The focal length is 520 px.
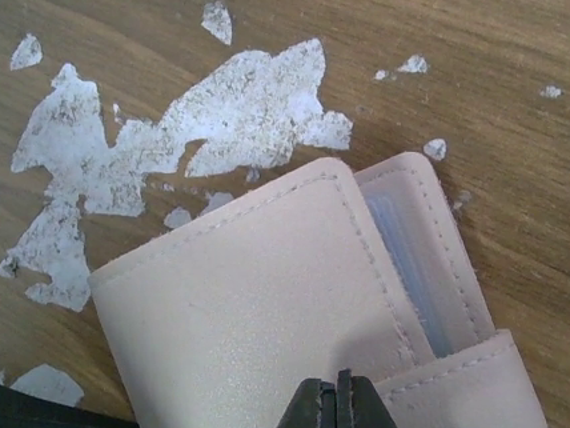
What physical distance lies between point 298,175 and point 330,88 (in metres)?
0.026

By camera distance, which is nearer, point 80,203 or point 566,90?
point 566,90

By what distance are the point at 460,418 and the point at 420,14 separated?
0.262ft

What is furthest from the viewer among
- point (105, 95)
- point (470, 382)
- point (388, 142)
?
point (105, 95)

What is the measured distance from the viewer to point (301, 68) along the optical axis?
117 mm

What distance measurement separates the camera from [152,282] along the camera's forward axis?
111 millimetres

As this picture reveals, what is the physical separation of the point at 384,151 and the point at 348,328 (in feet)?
0.126

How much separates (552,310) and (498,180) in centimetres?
2.8

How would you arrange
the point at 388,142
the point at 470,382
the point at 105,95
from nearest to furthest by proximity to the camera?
the point at 470,382 < the point at 388,142 < the point at 105,95

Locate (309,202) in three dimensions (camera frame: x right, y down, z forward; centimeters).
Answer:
(0.5, -0.2, 9.9)

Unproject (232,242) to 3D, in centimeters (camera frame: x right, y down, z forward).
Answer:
(-1.0, 0.6, 10.4)

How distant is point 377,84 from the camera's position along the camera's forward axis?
0.110 meters

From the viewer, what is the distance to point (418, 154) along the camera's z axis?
0.104 meters

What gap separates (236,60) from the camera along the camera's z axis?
0.402 feet

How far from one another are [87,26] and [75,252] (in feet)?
0.191

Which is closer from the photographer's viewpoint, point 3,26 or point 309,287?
point 309,287

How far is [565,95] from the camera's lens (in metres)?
0.097

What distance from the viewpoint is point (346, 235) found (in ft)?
0.318

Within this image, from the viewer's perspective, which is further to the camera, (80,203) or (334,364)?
(80,203)

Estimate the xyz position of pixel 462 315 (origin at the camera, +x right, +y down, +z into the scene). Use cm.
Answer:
(3.6, 2.0, 10.1)

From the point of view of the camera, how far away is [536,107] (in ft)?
0.324

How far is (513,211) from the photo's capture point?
0.101 m
